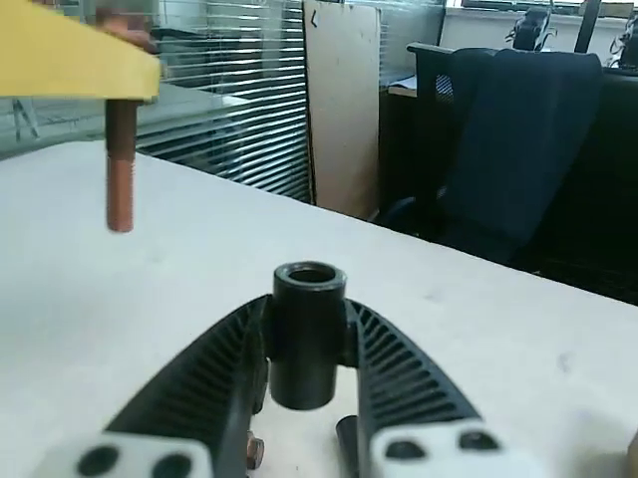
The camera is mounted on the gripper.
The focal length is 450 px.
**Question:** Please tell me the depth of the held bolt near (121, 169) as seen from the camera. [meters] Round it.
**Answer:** 0.16

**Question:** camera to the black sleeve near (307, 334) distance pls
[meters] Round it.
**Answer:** 0.12

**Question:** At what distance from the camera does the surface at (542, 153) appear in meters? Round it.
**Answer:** 0.47

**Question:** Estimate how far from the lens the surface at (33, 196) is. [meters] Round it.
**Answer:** 0.55

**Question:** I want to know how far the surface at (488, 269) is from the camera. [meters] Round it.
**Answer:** 0.48

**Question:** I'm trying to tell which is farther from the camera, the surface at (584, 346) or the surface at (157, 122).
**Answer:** surface at (157, 122)

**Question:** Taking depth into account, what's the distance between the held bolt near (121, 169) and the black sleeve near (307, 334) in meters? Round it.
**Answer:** 0.09

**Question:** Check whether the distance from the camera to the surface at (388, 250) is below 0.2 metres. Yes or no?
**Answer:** No

